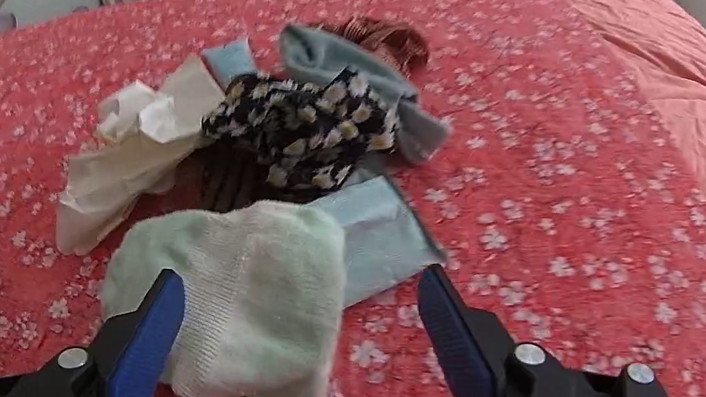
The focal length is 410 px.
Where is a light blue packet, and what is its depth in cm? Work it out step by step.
Position in the image: (372, 228)
Opposite edges: (350, 184), (396, 284)
Apparent size = √((396 - 350)² + (284 - 184)²) = 110 px
Real size ≈ 4.7 cm
Distance from the camera = focal length · real size / apparent size = 410 · 4.7 / 110 = 17.5 cm
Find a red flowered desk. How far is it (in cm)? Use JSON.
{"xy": [539, 268], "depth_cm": 16.0}
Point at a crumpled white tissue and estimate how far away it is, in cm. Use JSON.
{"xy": [131, 148], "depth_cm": 17.3}
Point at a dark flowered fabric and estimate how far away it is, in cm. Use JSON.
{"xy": [305, 121], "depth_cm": 16.1}
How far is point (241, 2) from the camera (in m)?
0.399
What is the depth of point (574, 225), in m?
0.172
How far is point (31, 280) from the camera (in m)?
0.180
